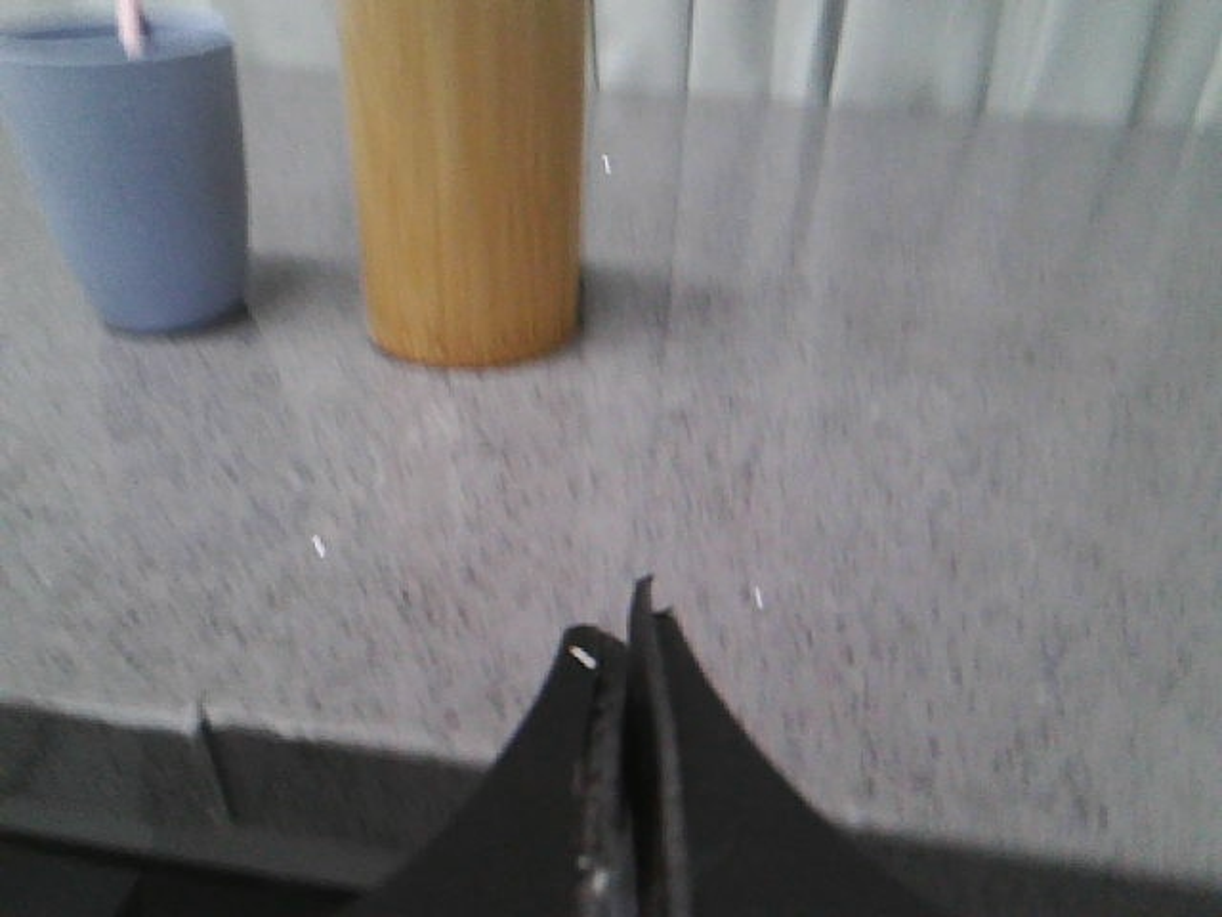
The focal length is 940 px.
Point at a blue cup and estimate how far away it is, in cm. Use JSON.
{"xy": [132, 182], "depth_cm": 31.0}
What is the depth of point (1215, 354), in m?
0.358
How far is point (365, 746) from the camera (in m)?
0.195
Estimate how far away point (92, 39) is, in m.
0.343
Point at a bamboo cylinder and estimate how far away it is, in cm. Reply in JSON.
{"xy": [463, 182], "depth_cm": 29.4}
